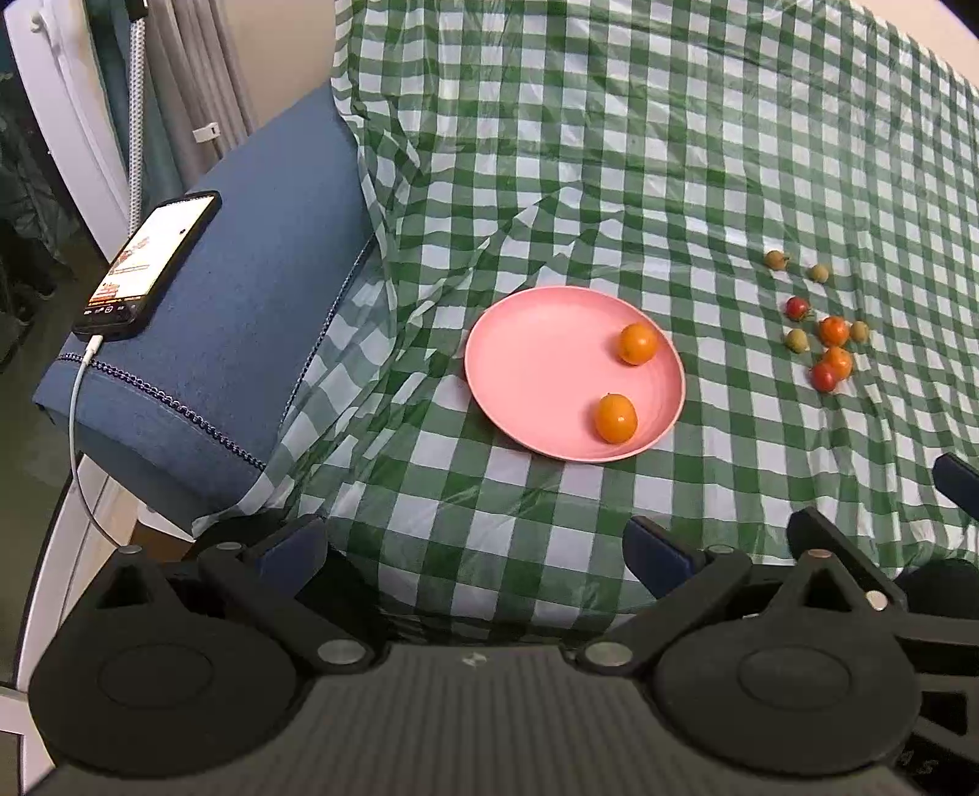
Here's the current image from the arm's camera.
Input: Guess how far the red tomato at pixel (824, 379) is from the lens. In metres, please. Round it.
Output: 0.38 meters
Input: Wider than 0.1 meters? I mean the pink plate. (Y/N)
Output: Y
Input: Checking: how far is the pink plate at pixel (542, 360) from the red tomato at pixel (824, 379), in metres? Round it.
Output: 0.31 meters
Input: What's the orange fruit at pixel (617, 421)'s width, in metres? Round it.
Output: 0.04 meters
